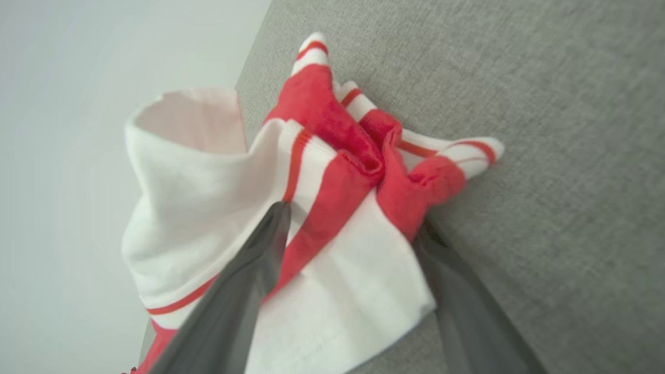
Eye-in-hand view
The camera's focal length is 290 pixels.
Point (507, 177) sits three inches from the camera.
Between point (579, 294) and point (117, 18), the one more in the foreground is point (579, 294).
Point (391, 369) is at a depth of four inches.
In this image, the depth of point (568, 98) is roughly three inches.
The range from the camera to point (559, 196) is three inches.
The 3D distance between point (391, 369) and point (568, 98) comes to four inches.
